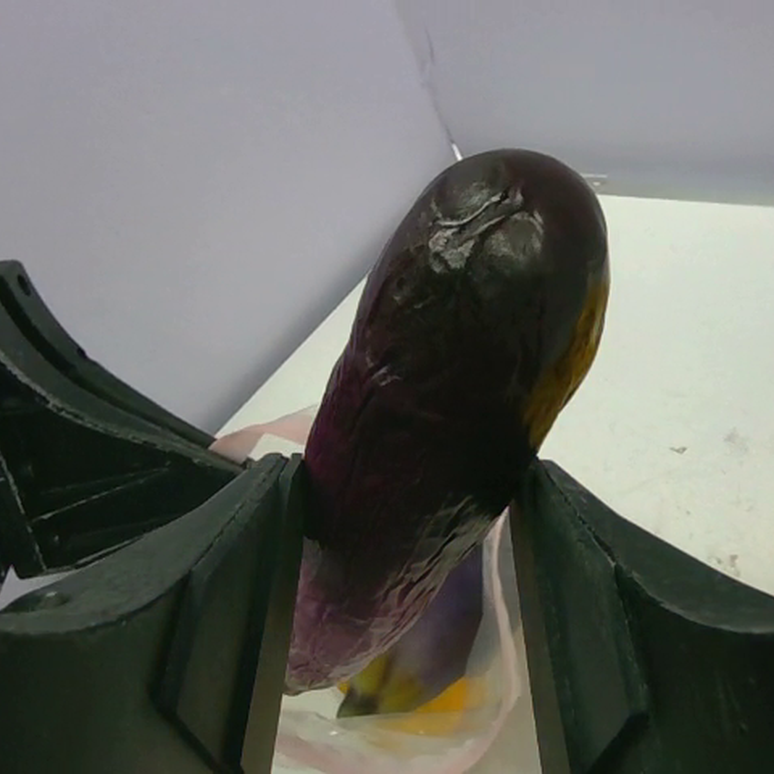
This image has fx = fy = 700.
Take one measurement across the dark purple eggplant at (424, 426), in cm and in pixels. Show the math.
Real size ≈ 3.9 cm
Endpoints: (331, 377), (520, 478)
Size in pixels = √((520 - 331)² + (478 - 377)²) = 214 px
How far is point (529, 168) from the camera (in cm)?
11.2
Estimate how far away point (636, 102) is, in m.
0.713
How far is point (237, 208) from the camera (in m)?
0.744
